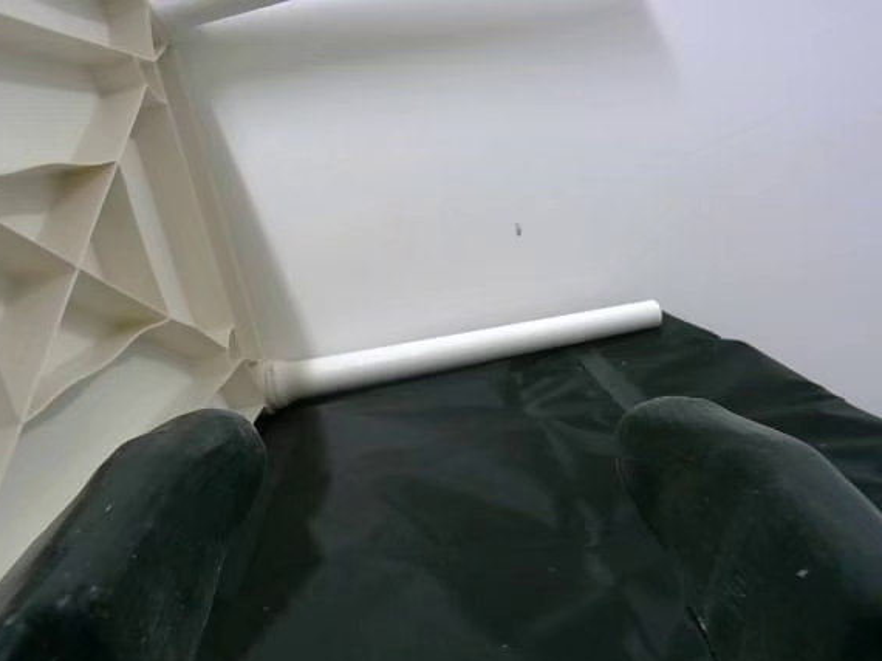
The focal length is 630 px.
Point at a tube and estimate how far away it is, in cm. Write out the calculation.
Pixel: (285, 380)
Endpoints: (262, 387), (656, 301)
Size in the image = √((656 - 262)² + (387 - 301)²) = 403 px
True size ≈ 39.6 cm
Distance from the camera = focal length × true size / size in the image = 630 × 39.6 / 403 = 61.9 cm
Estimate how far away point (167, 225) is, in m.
0.492
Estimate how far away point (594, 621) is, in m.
0.253
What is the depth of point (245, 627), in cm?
29.4
